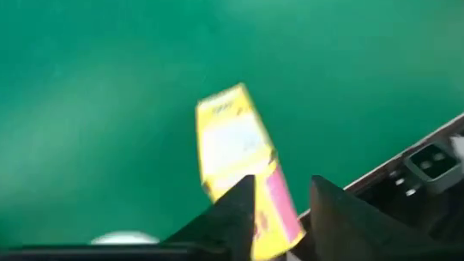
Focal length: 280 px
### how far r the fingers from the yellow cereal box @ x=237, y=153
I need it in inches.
roughly 2.6 inches

